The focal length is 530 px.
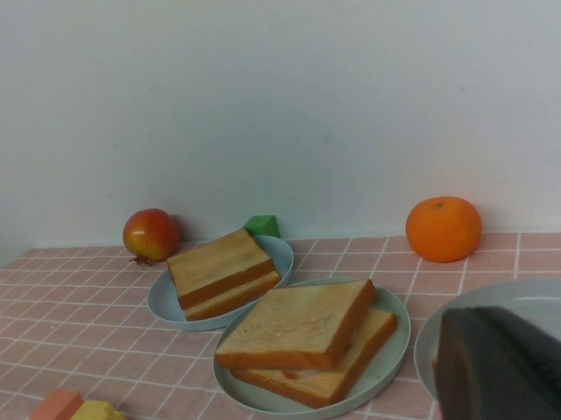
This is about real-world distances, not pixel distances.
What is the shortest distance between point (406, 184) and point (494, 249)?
0.12 m

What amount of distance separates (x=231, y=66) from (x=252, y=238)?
0.22 m

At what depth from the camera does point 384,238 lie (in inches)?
26.15

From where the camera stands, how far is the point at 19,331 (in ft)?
2.34

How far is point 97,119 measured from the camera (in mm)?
775

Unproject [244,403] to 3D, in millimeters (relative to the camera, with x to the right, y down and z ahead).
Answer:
(-31, 168, 455)

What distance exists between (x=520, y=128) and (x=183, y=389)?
16.74 inches

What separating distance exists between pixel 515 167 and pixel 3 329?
27.19 inches

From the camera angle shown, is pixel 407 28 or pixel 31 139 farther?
pixel 31 139

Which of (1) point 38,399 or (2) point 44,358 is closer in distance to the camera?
(1) point 38,399

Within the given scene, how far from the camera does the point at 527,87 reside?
1.729ft

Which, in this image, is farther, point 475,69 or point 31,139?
point 31,139

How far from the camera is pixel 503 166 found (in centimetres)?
57.4

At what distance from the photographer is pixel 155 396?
0.51 m

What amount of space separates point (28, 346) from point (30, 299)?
14.8cm

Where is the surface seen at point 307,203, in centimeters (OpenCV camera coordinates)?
(3.5, -0.8, 70.0)

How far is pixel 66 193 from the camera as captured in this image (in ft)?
2.92

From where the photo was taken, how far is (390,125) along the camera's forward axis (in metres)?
0.60

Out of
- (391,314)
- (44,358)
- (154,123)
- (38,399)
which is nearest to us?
(391,314)

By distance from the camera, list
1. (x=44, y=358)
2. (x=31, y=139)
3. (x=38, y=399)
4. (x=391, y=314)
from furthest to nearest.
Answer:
(x=31, y=139), (x=44, y=358), (x=38, y=399), (x=391, y=314)

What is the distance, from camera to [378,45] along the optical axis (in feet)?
1.84

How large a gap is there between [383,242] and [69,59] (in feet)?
1.64

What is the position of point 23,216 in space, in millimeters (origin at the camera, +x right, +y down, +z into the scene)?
(-476, 11, 972)
